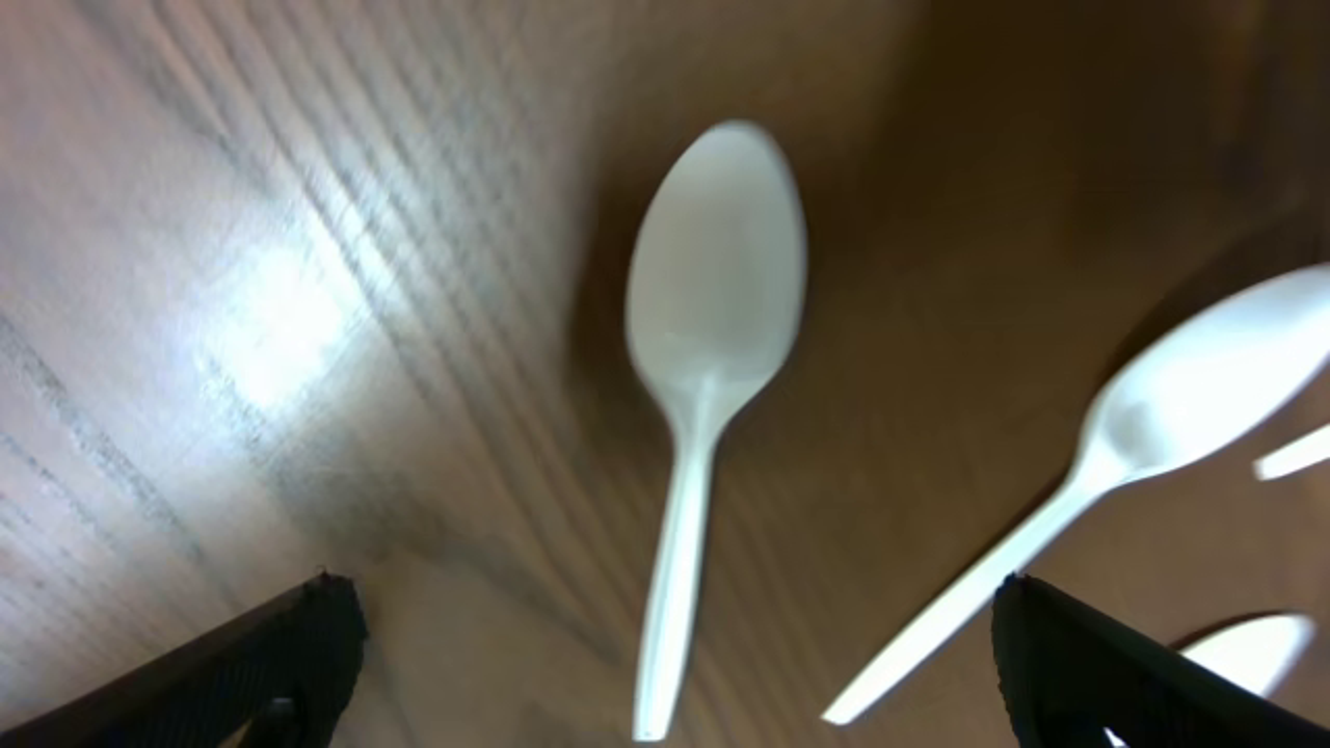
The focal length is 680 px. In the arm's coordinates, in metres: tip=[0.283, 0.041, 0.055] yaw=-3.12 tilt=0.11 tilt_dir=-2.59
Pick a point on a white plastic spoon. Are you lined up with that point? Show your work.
White plastic spoon: at (1249, 653)
Where the gripper would land: (637, 406)
Gap right in the image ≈ 0.180 m
Gap up in the image ≈ -0.084 m
Image right, in the arm's axes = (cos(yaw), sin(yaw)) = (cos(-3.12), sin(-3.12)) = (-1.000, -0.022)
Image up, in the arm's axes = (-sin(yaw), cos(yaw)) = (0.022, -1.000)
Move = gap right × image right + gap up × image up = 0.180 × (-1.000, -0.022) + (-0.084) × (0.022, -1.000) = (-0.182, 0.080) m
New position = tip + move = (0.283, 0.041) + (-0.182, 0.080) = (0.101, 0.121) m
Distance to move = √((-0.182)² + 0.080²) = 0.199 m
Lined up (within 0.02 m)? 0.199 ≥ 0.02, so no
